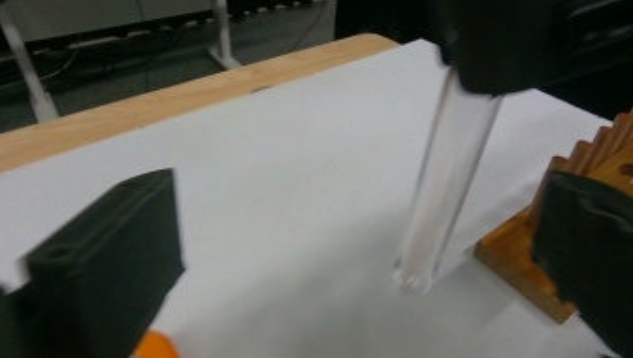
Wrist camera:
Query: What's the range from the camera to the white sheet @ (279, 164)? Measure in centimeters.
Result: About 35.1 cm
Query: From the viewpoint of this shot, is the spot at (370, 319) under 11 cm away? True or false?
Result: False
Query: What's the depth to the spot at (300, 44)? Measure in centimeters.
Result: About 208.9 cm
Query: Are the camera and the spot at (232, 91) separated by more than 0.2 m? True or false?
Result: True
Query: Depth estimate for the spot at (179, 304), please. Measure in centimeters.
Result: About 24.7 cm
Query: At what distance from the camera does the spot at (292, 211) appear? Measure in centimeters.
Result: About 31.0 cm
